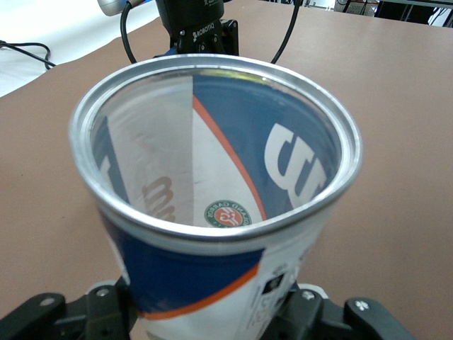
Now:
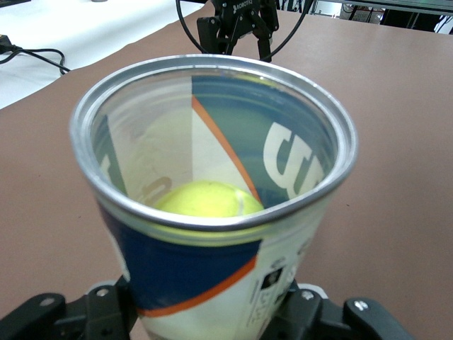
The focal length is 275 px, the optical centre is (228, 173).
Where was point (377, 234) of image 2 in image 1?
[368, 231]
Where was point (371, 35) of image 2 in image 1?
[365, 28]
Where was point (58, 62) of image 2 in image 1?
[43, 57]
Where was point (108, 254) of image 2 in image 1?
[93, 256]
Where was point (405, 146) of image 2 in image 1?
[397, 140]
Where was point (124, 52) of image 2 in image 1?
[112, 46]
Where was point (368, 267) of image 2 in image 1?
[358, 265]
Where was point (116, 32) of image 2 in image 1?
[104, 26]
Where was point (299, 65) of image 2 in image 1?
[291, 59]
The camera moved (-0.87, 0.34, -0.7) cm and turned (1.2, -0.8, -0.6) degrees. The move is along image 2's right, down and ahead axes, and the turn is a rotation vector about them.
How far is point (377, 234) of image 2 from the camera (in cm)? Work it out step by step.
Match in image 1: (368, 231)
Lens distortion: small
With the camera's turn undone = (368, 231) rotated by (-1.2, 0.8, 0.6) degrees = (373, 239)
Disparity in y = 239 - 234 = 5 px, too small to triangulate
Estimated depth: about 29.9 cm
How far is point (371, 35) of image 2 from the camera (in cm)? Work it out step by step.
Match in image 1: (365, 28)
Lens distortion: small
With the camera's turn undone = (365, 28) rotated by (-1.2, 0.8, 0.6) degrees = (370, 36)
Disparity in x = 370 - 371 = -1 px, too small to triangulate
Estimated depth: about 81.7 cm
